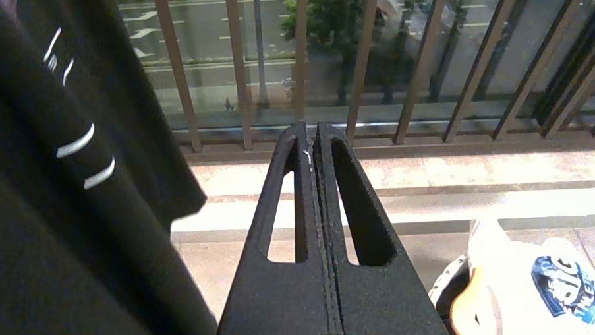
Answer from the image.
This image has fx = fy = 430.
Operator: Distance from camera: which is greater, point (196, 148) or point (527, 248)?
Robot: point (196, 148)
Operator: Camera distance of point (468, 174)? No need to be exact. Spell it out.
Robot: forty-three inches
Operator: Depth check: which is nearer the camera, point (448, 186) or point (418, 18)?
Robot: point (418, 18)
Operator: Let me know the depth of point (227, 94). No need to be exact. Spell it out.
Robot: thirty-eight inches
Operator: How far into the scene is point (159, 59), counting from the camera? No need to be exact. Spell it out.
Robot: thirty-four inches
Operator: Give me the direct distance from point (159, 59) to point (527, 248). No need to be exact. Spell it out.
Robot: thirty-three inches
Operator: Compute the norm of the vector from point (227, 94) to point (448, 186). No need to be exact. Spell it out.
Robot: twenty-three inches
